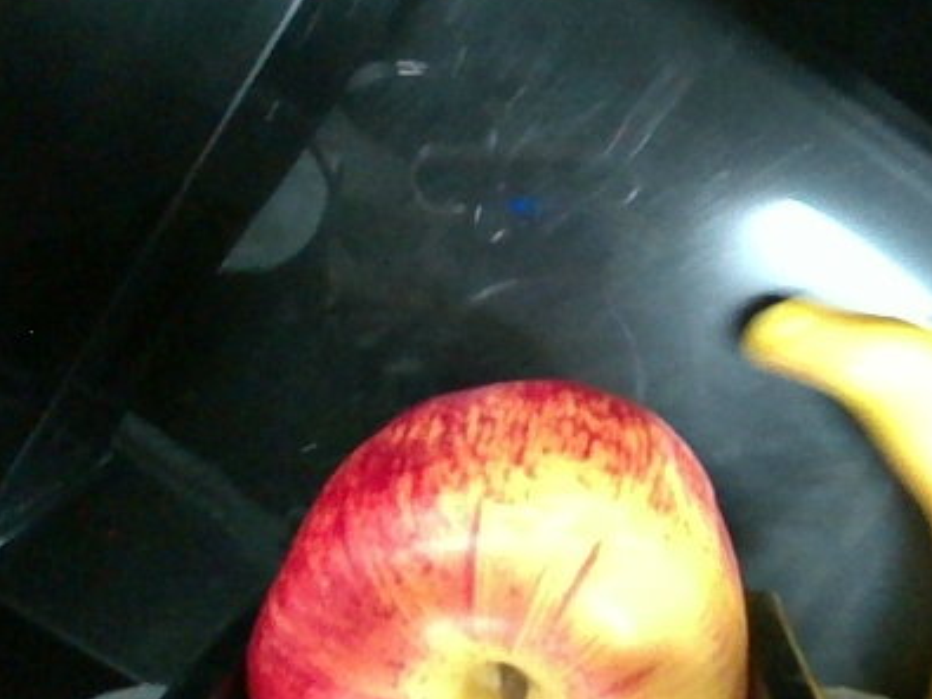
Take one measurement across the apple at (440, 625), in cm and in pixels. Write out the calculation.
Physical size ≈ 6.5 cm
Opposite edges: (256, 625), (746, 625)
Apparent size = 746 - 256 = 490 px
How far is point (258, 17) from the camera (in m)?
0.197
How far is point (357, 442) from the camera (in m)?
0.224
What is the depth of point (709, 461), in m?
0.226
